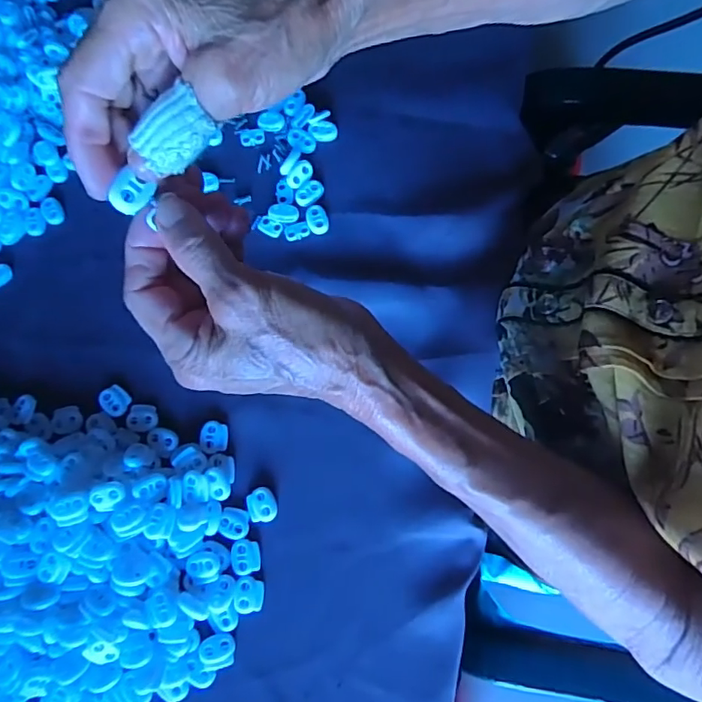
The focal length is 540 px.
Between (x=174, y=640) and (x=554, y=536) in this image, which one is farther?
(x=174, y=640)

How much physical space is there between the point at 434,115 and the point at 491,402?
0.221 meters

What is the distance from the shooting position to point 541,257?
0.336 meters

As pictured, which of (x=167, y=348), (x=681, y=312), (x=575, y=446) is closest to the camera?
(x=167, y=348)

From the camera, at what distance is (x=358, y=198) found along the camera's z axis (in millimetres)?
403

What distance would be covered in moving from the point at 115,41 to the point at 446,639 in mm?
353

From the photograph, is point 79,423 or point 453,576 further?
point 79,423

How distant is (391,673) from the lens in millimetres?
332

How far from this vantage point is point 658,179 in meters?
0.306

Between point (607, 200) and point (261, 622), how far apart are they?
33.8cm

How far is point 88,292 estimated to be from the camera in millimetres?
403

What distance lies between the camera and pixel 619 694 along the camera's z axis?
33.7 centimetres

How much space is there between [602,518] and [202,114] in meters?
0.244

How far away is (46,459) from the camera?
0.352 m

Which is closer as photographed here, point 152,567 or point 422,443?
point 422,443

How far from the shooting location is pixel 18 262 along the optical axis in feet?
1.351

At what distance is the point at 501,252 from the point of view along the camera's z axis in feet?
1.253

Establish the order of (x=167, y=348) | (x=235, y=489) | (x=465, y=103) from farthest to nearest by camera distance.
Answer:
(x=465, y=103) > (x=235, y=489) > (x=167, y=348)

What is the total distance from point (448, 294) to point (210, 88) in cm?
22.6

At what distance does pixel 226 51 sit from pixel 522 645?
38.2 centimetres

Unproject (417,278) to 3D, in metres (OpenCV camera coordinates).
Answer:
(0.047, -0.051, 0.382)

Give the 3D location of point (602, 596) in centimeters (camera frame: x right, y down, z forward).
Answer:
(11.7, 11.4, 25.0)

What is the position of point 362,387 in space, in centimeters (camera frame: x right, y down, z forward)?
(0.5, 1.5, 22.5)
